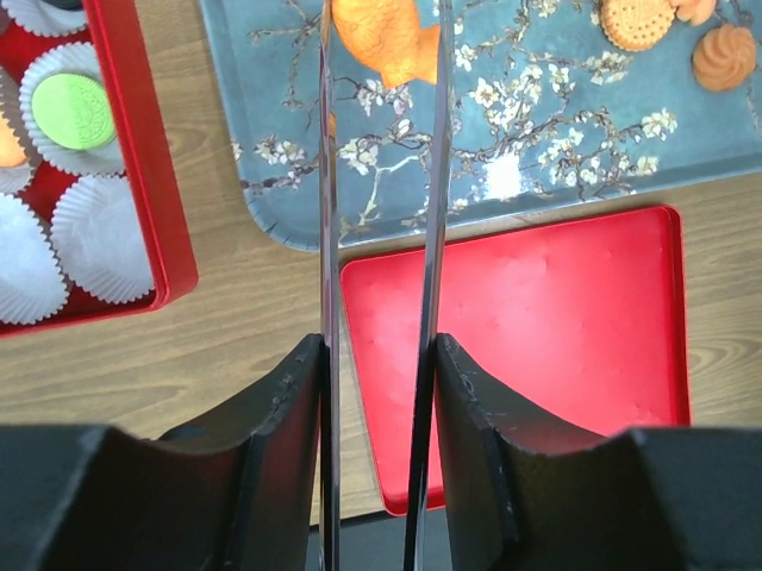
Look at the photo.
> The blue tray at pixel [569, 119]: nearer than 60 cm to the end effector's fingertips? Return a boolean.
True
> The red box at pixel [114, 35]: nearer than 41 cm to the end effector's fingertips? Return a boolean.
True
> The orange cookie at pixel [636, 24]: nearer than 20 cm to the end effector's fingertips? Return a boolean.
False
